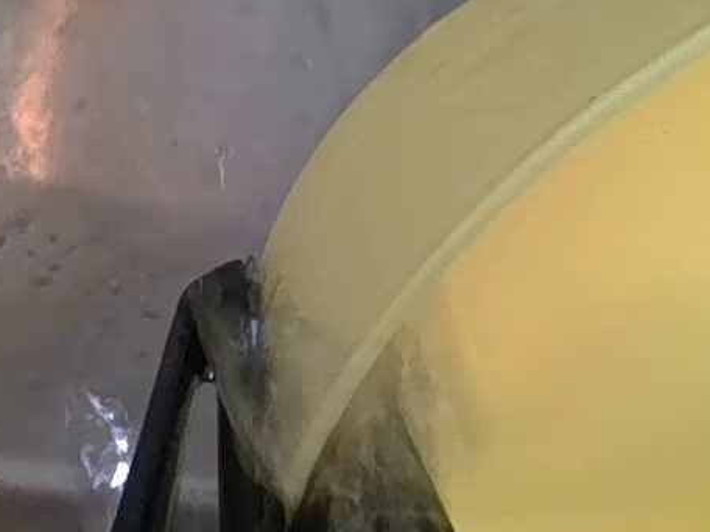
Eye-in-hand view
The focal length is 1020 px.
**Question:** Assess if the surface at (x=125, y=199) is at a larger distance from the camera than the surface at (x=709, y=526).
(A) No
(B) Yes
**Answer:** B

**Question:** Judging from the image, how far is the surface at (x=709, y=526) from the surface at (x=125, y=199)?
(A) 43 cm
(B) 12 cm
(C) 22 cm
**Answer:** C

**Question:** Would you say the surface at (x=651, y=297) or the surface at (x=115, y=386) is farther from the camera?
(A) the surface at (x=651, y=297)
(B) the surface at (x=115, y=386)
**Answer:** B

**Question:** the depth at the surface at (x=701, y=481)?
(A) 45 cm
(B) 18 cm
(C) 73 cm
(D) 28 cm
**Answer:** B

**Question:** In terms of distance to the camera, which is greater: the surface at (x=50, y=455) or the surface at (x=643, y=395)?
(A) the surface at (x=50, y=455)
(B) the surface at (x=643, y=395)
**Answer:** A

**Question:** Please estimate how far the surface at (x=50, y=455) lies from the surface at (x=115, y=386).
**Answer:** 4 cm

